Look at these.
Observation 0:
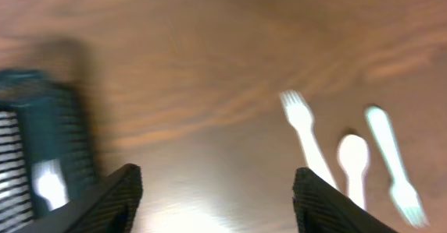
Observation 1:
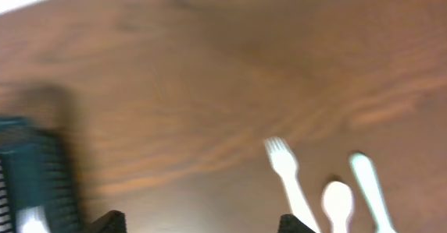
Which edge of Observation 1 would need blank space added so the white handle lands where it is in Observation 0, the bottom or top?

bottom

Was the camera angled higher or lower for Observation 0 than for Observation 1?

lower

